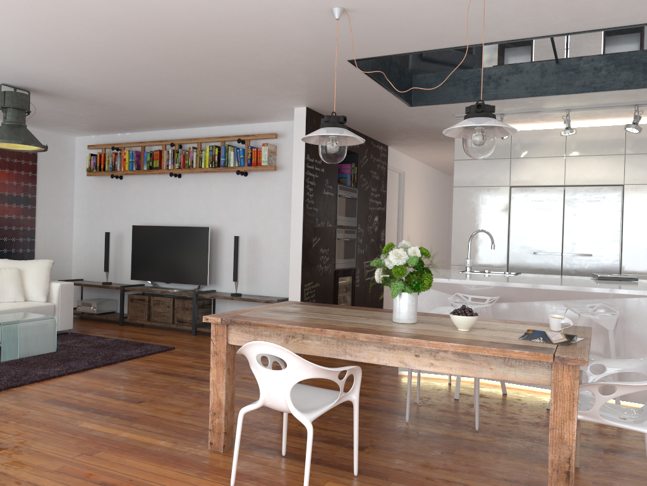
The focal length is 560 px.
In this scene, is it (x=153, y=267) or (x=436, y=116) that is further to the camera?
(x=153, y=267)

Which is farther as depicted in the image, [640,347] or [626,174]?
[626,174]

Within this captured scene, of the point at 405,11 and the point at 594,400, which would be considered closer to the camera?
the point at 594,400

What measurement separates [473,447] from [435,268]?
108 cm

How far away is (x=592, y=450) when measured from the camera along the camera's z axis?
324 centimetres

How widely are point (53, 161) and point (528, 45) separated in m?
6.19

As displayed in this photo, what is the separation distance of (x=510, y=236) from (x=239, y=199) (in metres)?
3.17

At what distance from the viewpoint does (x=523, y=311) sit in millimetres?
4463

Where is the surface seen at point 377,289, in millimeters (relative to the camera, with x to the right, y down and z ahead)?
(742, 638, 7696)

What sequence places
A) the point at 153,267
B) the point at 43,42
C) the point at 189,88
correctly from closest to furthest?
1. the point at 43,42
2. the point at 189,88
3. the point at 153,267

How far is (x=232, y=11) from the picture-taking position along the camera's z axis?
3327 millimetres

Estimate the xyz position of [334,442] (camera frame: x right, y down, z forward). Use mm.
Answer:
(64, 1151, 3235)

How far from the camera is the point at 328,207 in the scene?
6238 mm

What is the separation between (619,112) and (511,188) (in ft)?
4.23

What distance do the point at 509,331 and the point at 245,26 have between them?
7.98 feet

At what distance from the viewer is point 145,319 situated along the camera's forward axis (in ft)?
22.7

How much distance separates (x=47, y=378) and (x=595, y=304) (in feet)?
13.8

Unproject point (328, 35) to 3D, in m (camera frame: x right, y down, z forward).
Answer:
(0.04, -1.36, 3.68)

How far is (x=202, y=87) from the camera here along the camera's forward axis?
5.05 metres

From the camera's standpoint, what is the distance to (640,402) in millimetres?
4037

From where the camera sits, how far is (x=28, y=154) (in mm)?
7289

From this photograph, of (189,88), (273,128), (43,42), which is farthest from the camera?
(273,128)

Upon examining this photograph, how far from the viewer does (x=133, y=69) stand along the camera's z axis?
4590 millimetres
